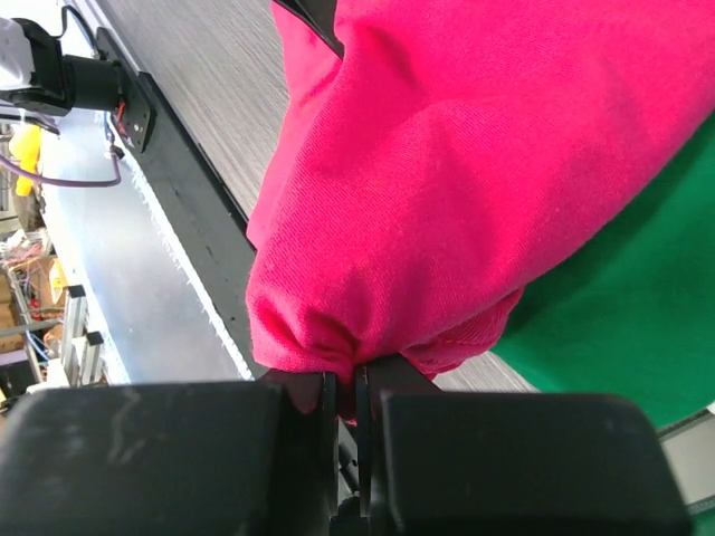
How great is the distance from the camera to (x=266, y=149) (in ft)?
1.29

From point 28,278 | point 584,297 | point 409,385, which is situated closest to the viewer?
point 409,385

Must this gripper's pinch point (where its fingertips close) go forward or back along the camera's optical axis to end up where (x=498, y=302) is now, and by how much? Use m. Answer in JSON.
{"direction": "back", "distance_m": 0.020}

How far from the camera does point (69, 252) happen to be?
89.4cm

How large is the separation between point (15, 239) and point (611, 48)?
423.3cm

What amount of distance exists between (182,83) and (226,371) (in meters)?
0.33

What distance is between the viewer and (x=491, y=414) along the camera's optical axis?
3.4cm

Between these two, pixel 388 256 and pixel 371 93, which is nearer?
pixel 388 256

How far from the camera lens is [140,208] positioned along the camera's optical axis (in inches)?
23.82

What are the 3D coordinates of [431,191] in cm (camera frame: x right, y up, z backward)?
(1.8, 1.9, -11.1)

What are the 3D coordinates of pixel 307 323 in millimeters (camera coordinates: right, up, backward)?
(-11, -12, -95)

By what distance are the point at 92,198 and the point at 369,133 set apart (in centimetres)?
78.6

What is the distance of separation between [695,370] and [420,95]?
0.11 meters

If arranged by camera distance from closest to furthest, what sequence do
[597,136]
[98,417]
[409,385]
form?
[98,417] < [409,385] < [597,136]

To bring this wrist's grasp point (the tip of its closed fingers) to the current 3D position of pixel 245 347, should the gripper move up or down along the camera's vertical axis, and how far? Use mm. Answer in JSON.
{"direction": "down", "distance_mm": 67}

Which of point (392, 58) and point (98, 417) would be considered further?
point (392, 58)

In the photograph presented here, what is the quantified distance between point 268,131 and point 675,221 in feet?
1.09

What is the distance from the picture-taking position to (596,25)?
11.8 cm

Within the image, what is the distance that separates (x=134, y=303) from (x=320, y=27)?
0.62m

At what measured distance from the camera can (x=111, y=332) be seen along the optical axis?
78.5 cm

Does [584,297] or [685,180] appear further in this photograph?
[584,297]

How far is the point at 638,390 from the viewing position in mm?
133

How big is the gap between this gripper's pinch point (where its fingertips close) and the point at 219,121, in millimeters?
361

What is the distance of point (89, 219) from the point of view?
0.77 metres

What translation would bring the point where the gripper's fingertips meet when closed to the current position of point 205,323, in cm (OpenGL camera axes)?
(-18.0, -4.8, -36.8)

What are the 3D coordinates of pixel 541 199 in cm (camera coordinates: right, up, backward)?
(4.7, 1.8, -11.3)

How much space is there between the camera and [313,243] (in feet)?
0.33
